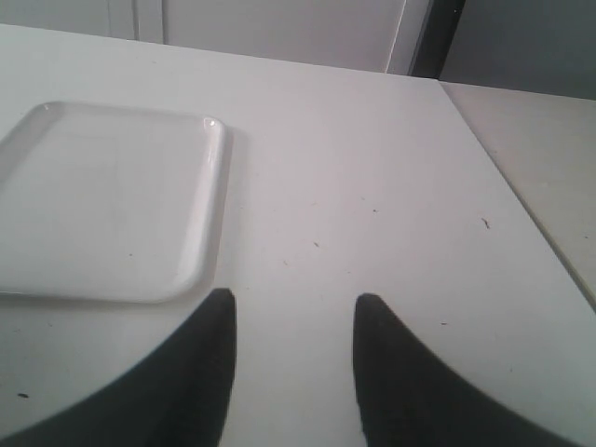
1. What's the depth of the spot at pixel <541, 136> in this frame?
60.9 centimeters.
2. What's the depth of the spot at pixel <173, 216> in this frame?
38.8 centimeters.
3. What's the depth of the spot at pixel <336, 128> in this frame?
55.8 centimeters.
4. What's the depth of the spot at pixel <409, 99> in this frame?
65.5 centimeters.
